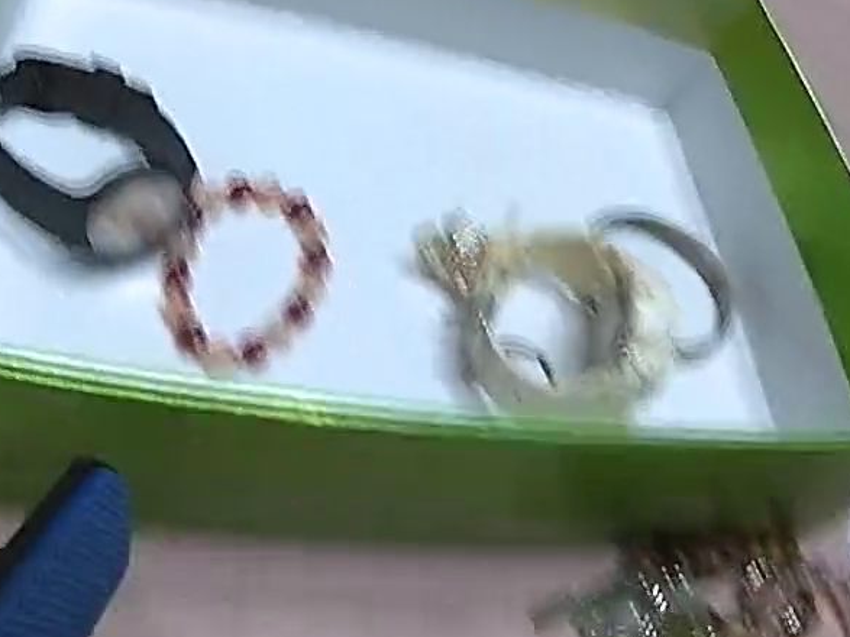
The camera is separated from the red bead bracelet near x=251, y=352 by 23.0 centimetres.
